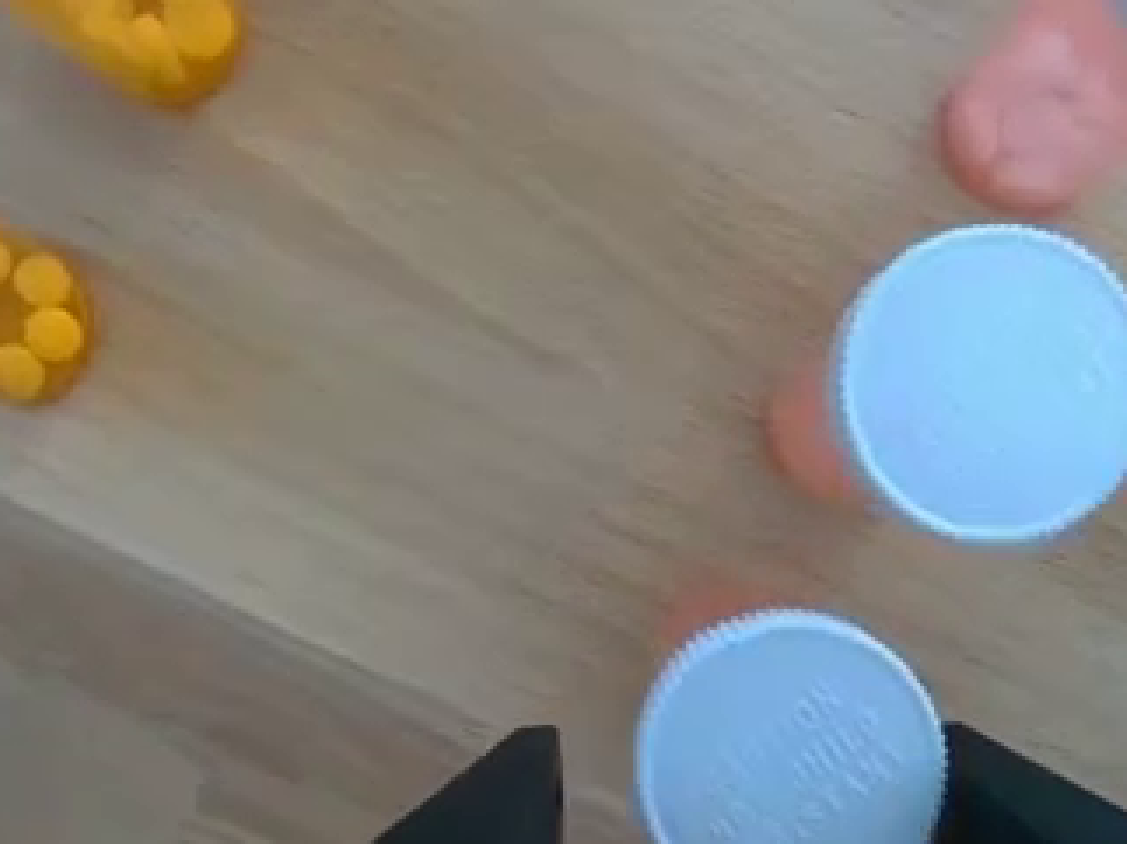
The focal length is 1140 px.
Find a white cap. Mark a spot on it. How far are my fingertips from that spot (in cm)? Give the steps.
Where the fingertips would meet: pixel (760, 769), depth ≈ 10.9 cm
White cap: pixel (792, 737), depth ≈ 9.1 cm
Ahead = object depth - fingertip depth = 9.1 - 10.9 = -1.8 cm
Right of the fingertips ≈ 0.1 cm
Down from the fingertips ≈ -0.6 cm
Straight-line distance = √(ahead² + right² + down²) = √((-1.8)² + 0.1² + (-0.6)²) = 1.9 cm
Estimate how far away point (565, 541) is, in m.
0.152
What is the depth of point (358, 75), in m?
0.146
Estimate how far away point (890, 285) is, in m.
0.091
